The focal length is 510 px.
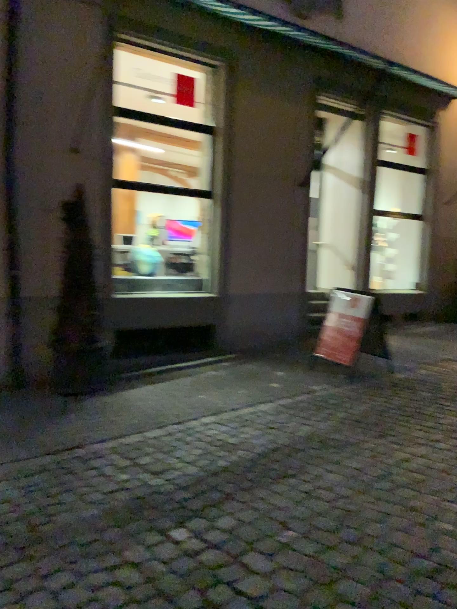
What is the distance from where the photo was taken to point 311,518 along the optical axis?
8.96 feet

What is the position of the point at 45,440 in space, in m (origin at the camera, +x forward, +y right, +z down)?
(4.11, -1.48, 1.16)

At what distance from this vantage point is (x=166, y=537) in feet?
8.59

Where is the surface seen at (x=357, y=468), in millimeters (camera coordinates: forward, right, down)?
(3361, 861, 1136)

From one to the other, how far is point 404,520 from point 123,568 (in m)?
1.45

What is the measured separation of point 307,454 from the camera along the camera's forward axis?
366 cm

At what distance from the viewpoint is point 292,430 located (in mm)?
4188

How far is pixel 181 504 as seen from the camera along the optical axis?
2.98 meters

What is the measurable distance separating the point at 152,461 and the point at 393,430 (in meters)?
1.93

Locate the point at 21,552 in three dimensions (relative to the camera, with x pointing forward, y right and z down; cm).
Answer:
(253, -103, 127)

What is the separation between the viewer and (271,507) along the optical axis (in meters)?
2.90

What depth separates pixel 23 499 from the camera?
3121 millimetres

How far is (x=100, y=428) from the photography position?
434cm

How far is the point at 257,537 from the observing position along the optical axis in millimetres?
2578
